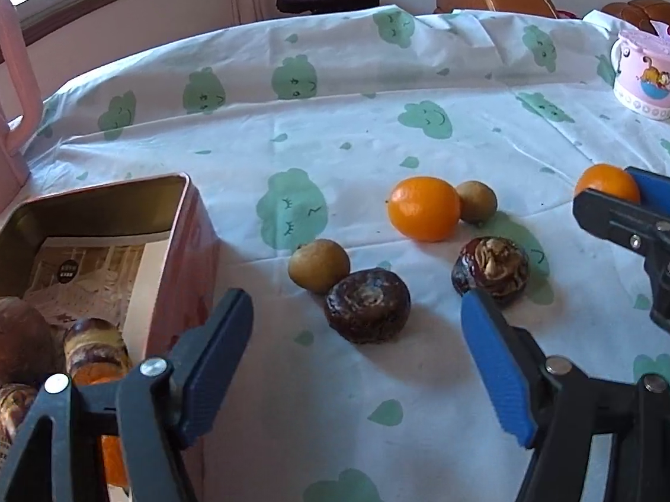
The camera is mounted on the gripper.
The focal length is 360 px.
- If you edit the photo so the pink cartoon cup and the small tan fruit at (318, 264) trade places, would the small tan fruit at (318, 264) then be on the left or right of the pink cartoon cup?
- right
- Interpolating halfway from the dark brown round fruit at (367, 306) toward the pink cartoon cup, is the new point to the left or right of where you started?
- right
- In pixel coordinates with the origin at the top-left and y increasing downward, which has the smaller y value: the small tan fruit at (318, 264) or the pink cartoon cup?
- the pink cartoon cup
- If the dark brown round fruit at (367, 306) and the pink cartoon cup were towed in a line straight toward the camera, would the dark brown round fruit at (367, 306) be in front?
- yes
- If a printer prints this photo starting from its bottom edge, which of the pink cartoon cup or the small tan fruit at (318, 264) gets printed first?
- the small tan fruit
